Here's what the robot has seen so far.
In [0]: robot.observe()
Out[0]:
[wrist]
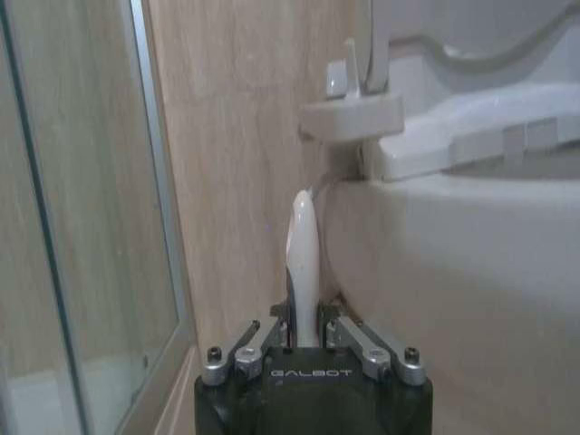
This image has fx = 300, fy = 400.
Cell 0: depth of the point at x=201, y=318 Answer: ~67.1 centimetres
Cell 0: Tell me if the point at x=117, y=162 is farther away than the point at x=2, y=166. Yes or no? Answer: Yes
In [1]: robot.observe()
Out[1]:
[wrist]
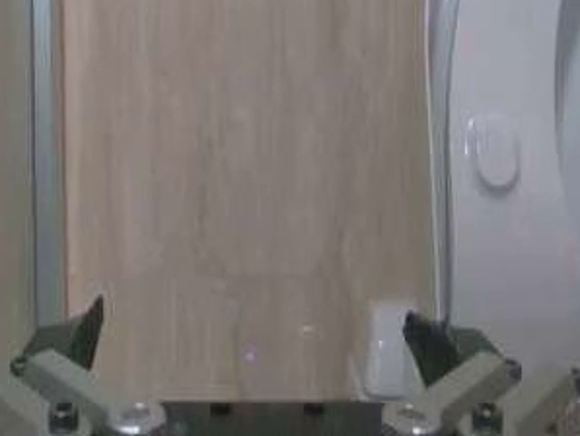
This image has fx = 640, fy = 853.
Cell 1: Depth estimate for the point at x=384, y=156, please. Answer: ~80.3 centimetres
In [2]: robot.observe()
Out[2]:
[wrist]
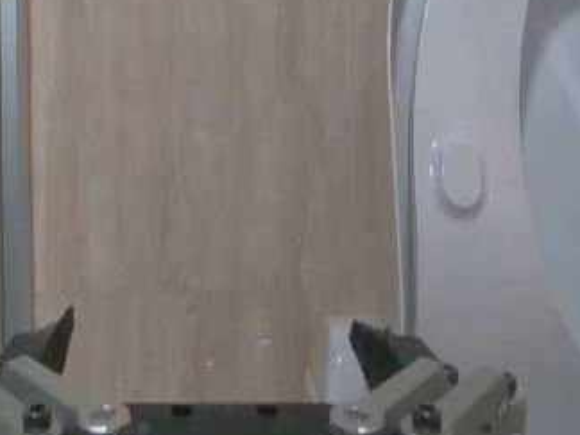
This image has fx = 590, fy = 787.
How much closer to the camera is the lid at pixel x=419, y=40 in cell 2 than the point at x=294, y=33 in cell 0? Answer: 21.6 centimetres
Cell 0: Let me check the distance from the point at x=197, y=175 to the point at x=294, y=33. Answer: ~33.9 centimetres
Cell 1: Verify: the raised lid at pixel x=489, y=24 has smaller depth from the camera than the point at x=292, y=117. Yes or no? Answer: Yes
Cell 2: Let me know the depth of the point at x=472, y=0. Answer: ~48.2 centimetres
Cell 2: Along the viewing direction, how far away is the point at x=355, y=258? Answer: ~76.9 centimetres
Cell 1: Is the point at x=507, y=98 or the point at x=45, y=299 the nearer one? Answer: The point at x=507, y=98
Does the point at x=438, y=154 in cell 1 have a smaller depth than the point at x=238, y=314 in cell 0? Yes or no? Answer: Yes
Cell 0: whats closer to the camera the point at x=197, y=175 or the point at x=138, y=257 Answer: The point at x=138, y=257
